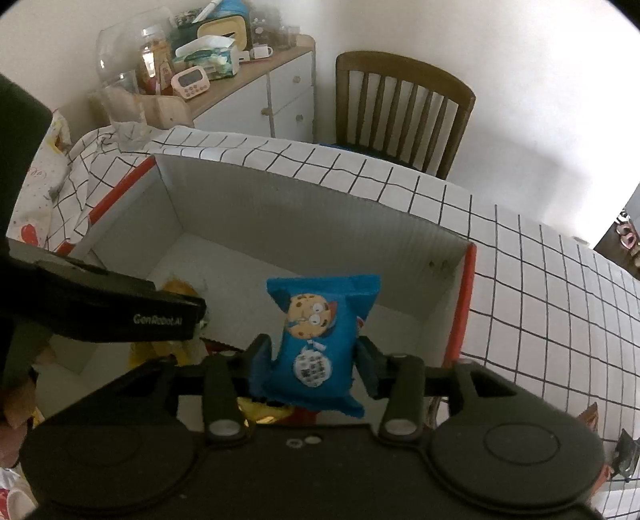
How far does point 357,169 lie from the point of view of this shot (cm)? 36.6
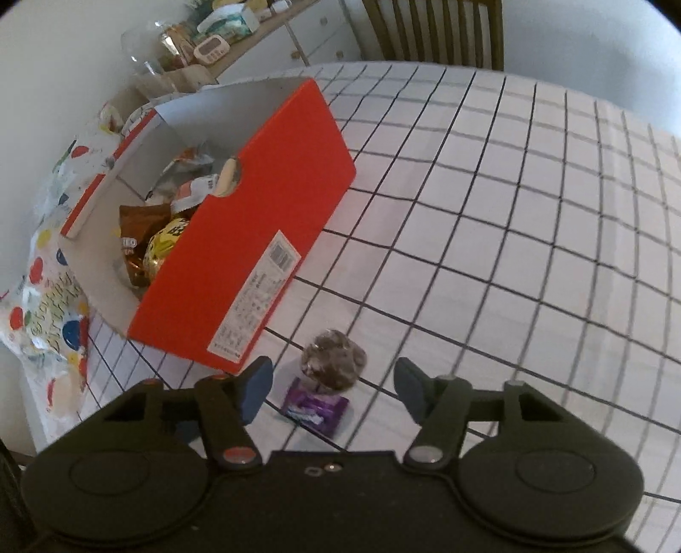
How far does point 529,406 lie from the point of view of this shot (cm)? 7.2
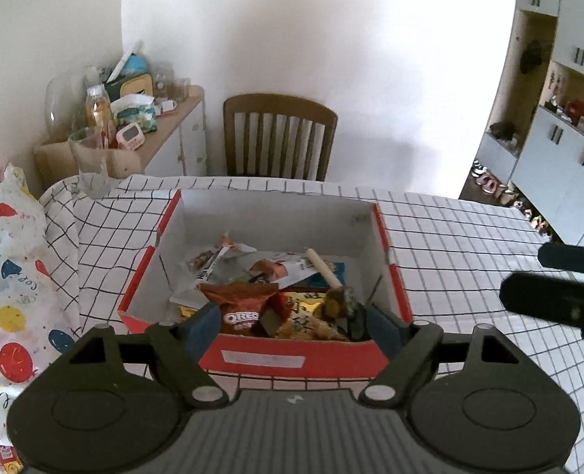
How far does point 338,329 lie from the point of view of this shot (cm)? 30.0
